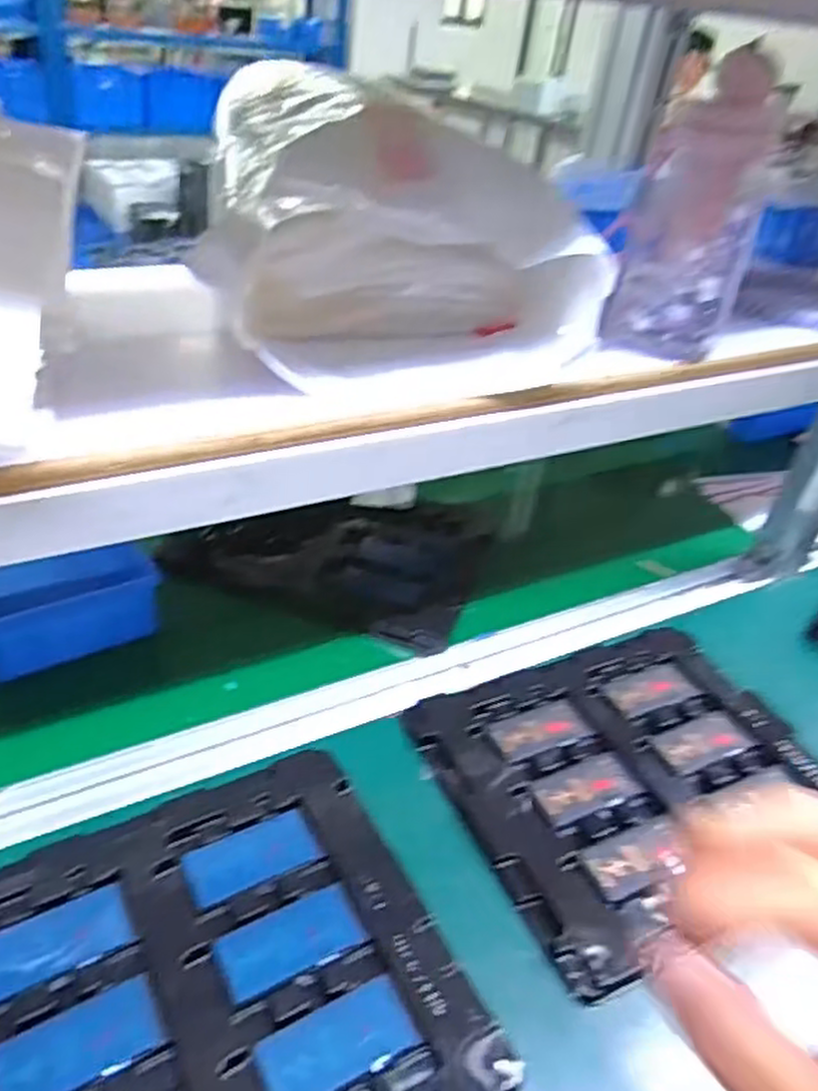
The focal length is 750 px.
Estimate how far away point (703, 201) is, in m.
0.517
